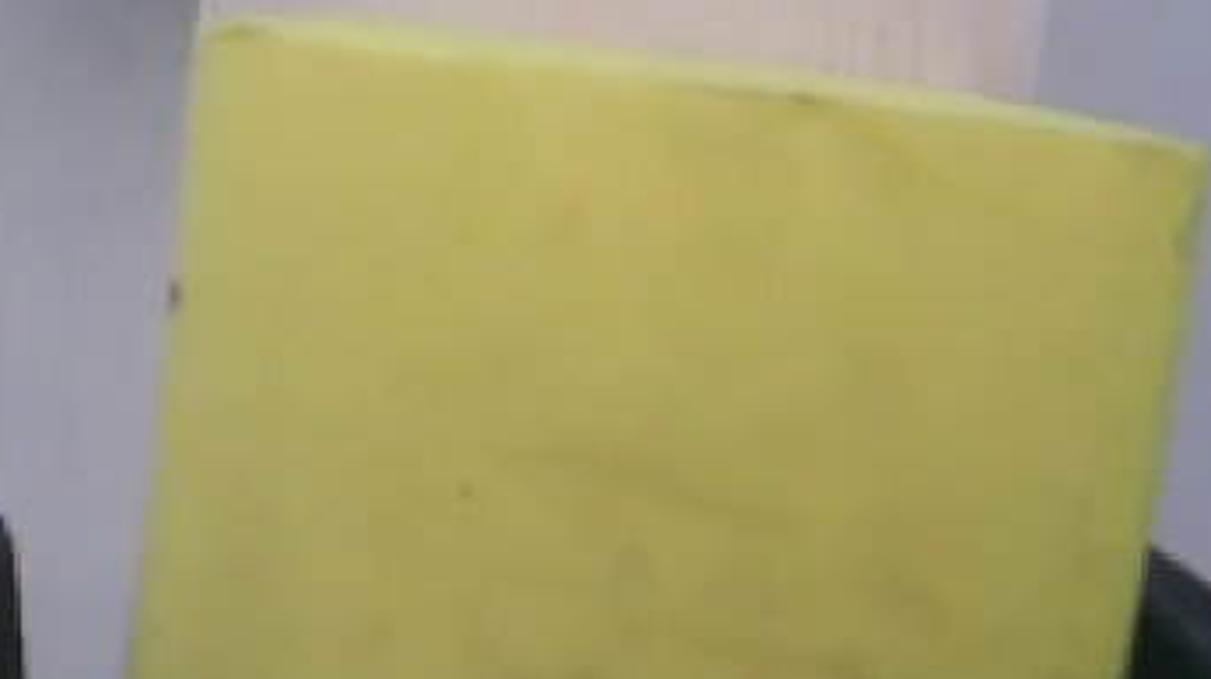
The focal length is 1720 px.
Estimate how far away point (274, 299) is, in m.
0.10
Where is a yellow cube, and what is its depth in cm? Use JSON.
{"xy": [663, 439], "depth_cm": 10.2}
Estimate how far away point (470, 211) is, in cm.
10.1
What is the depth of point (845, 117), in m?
0.10
